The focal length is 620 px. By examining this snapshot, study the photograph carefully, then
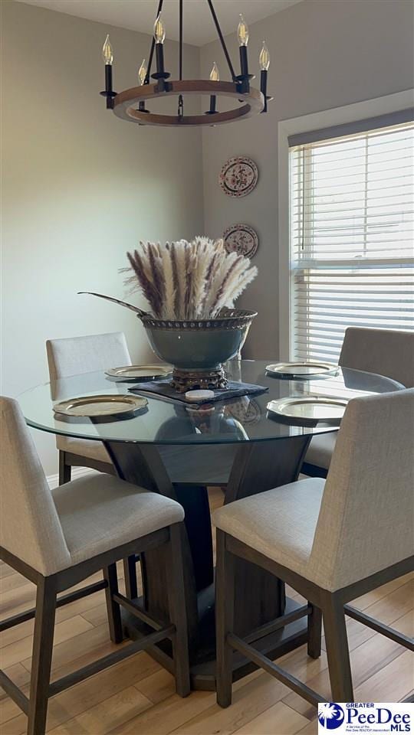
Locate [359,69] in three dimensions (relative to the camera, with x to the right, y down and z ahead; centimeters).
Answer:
(75, -148, 307)

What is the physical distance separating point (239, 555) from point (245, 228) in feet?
8.12

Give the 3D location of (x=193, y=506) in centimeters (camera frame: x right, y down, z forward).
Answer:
(-5, 50, 222)

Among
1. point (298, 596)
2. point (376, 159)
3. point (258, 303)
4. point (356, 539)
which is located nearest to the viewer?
point (356, 539)

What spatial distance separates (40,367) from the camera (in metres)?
3.47

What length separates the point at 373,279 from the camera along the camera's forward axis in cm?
321

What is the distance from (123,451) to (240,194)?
7.51ft

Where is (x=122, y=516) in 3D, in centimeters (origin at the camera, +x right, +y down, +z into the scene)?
(-25, 43, 179)

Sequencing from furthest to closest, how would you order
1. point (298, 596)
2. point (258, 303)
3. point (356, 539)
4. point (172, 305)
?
point (258, 303), point (298, 596), point (172, 305), point (356, 539)

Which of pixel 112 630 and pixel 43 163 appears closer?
pixel 112 630

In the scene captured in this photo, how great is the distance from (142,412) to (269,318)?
2.02m

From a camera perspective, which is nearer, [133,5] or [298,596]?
[298,596]

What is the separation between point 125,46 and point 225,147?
32.4 inches

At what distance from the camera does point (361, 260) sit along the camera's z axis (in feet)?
10.6

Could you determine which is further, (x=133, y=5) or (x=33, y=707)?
(x=133, y=5)

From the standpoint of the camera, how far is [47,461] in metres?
3.55

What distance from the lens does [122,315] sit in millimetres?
3824

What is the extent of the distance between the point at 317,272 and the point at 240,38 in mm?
1812

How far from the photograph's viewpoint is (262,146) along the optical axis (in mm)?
3668

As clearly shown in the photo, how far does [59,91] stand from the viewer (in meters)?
3.37

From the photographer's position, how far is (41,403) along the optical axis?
2.11 m

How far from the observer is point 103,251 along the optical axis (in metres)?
3.68

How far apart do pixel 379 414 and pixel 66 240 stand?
101 inches
